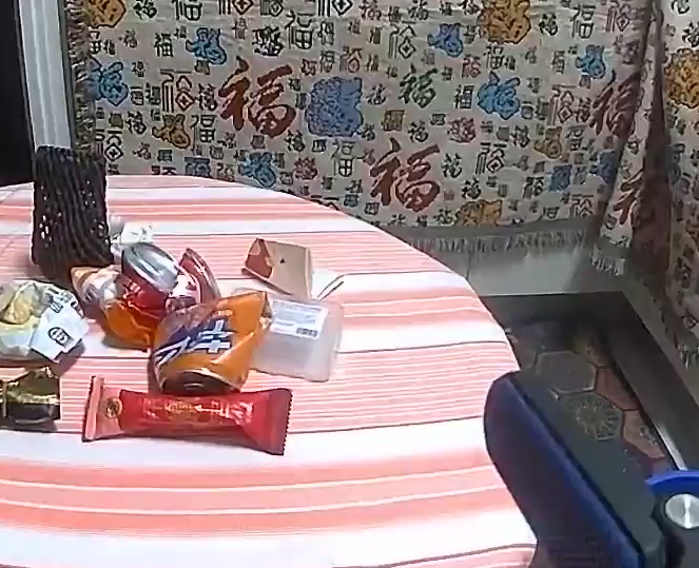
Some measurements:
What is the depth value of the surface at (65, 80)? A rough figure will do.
It's roughly 89cm from the lens.
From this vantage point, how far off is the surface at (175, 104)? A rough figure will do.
That's 94cm.
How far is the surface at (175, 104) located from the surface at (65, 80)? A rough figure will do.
About 18cm apart.
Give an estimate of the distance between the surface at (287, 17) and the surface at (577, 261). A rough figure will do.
Roughly 71cm.
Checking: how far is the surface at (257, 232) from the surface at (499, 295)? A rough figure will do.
Best guess: 71cm.
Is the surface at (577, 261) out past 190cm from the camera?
No
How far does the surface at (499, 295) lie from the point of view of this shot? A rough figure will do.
Roughly 123cm.
